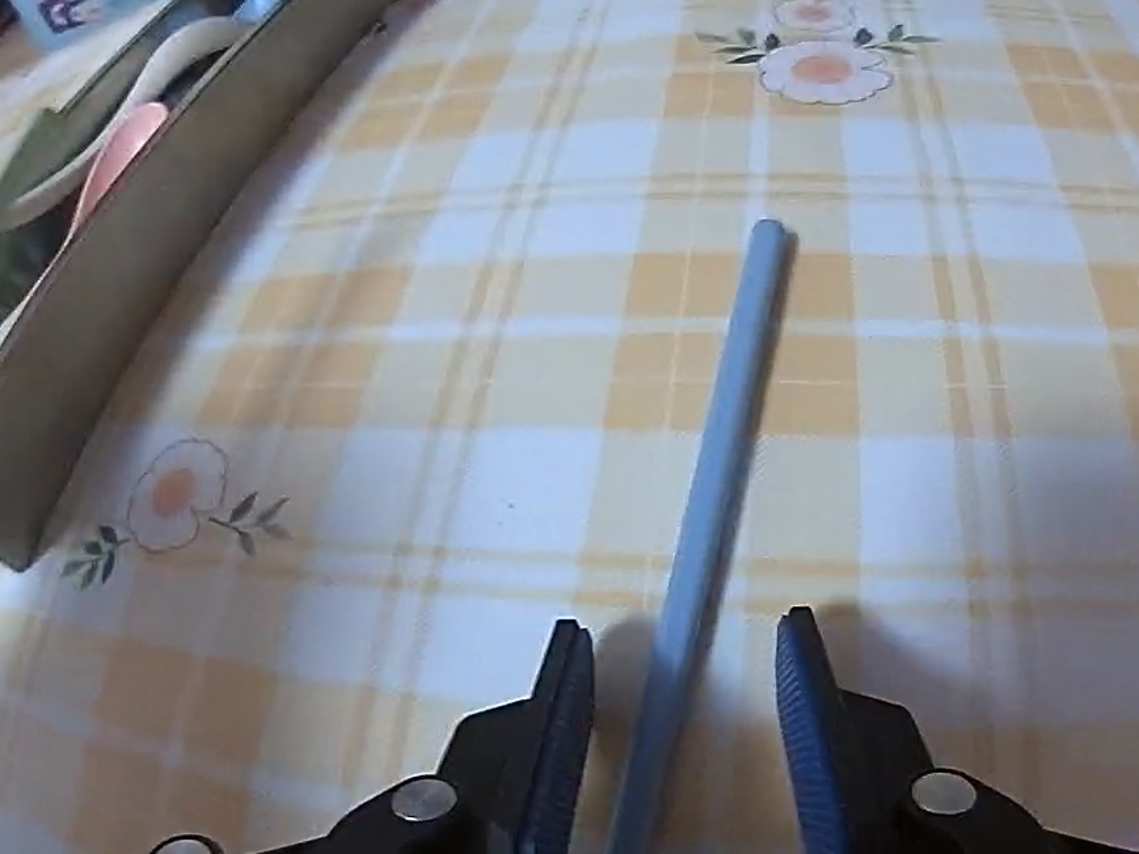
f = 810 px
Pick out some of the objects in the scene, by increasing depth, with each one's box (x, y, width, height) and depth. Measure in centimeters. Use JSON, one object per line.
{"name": "pink spoon", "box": [67, 101, 103, 140], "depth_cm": 20.8}
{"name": "white spoon", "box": [4, 16, 246, 213], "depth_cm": 24.3}

